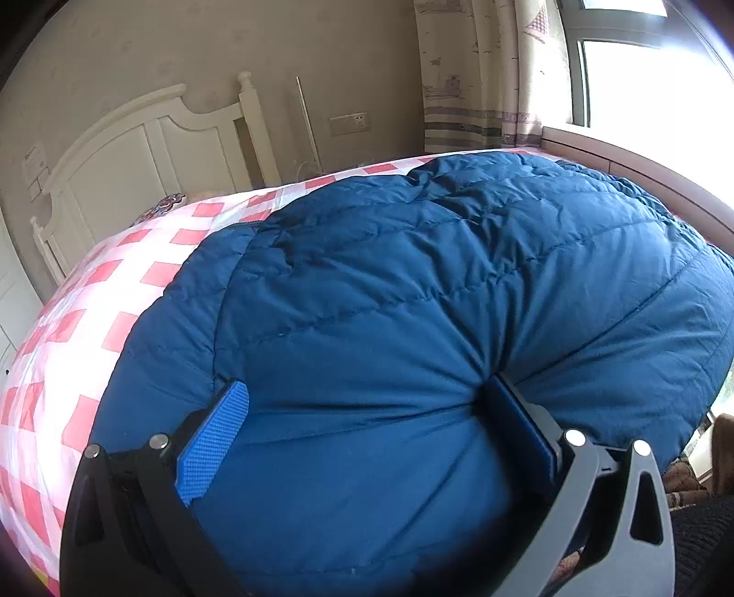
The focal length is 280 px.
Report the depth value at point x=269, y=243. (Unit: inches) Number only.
8.4
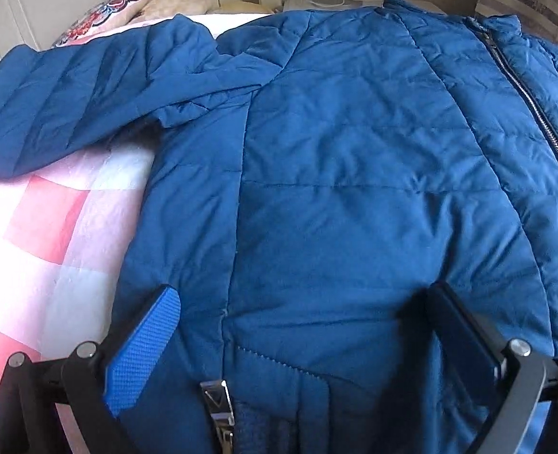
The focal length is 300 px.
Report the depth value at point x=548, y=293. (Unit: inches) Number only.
3.3
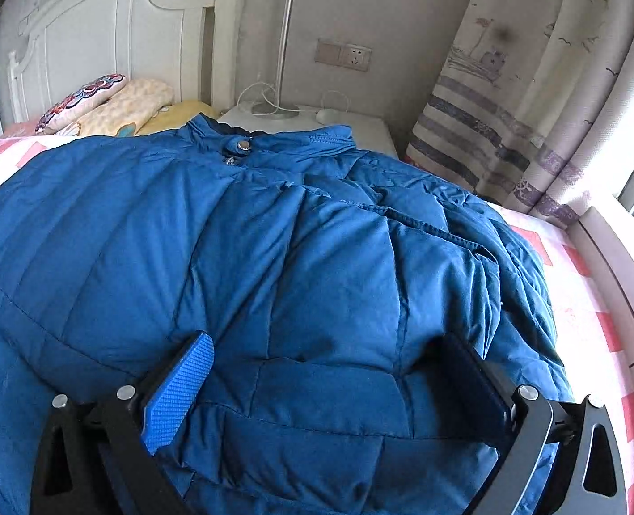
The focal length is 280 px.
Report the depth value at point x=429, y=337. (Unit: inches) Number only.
4.2
